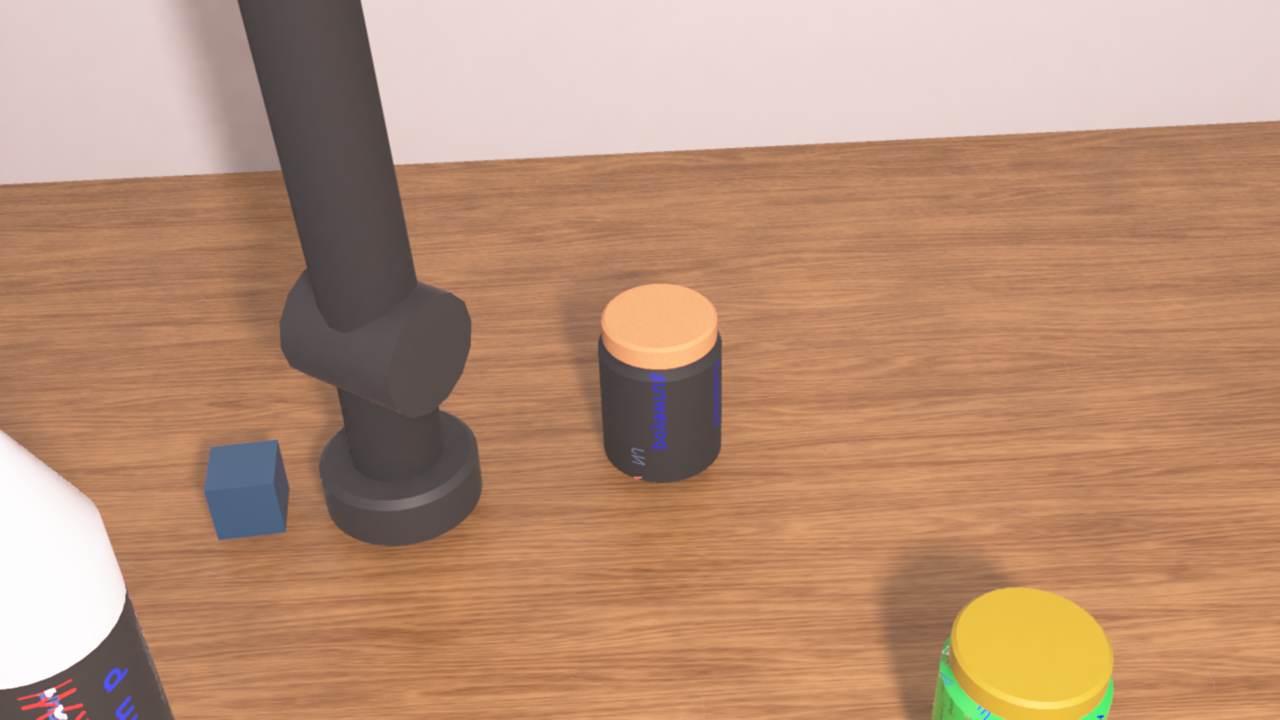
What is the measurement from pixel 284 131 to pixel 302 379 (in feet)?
0.978

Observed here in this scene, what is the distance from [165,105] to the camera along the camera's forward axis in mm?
1099

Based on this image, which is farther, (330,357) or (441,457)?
(441,457)

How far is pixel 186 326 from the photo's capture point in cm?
97.3

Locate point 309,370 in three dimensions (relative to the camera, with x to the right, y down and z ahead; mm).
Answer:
(-176, 6, 754)

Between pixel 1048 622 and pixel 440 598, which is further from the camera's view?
pixel 440 598

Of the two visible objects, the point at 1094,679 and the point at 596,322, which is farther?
the point at 596,322

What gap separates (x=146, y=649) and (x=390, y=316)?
0.207m

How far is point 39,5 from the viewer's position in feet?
3.430

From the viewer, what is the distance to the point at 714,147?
45.03 inches

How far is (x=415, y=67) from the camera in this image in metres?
1.089

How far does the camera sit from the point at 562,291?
3.254 feet

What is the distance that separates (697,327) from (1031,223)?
373 mm

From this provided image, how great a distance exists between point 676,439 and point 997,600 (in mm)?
236

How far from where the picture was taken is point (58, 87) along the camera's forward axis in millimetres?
1086

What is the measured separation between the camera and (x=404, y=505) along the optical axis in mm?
777

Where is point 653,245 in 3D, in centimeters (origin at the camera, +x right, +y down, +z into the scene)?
(1.0, -8.4, 103.5)

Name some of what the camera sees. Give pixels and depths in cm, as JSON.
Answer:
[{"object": "jar", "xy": [661, 383], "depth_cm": 78.0}]
